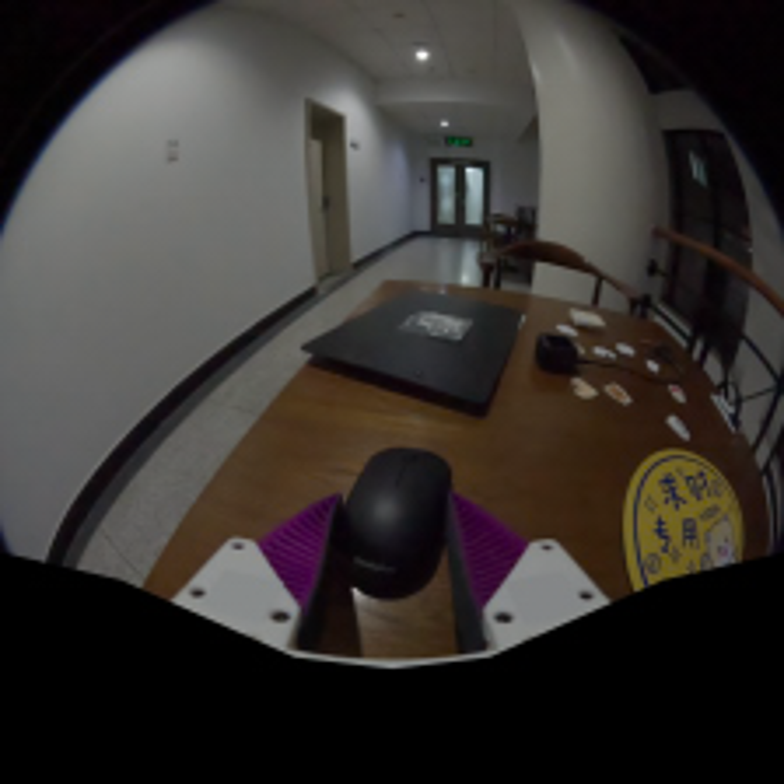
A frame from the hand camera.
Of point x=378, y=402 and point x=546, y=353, point x=378, y=402 is lower.
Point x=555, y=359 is 1.7 centimetres above the table.
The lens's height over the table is 18.4 centimetres.
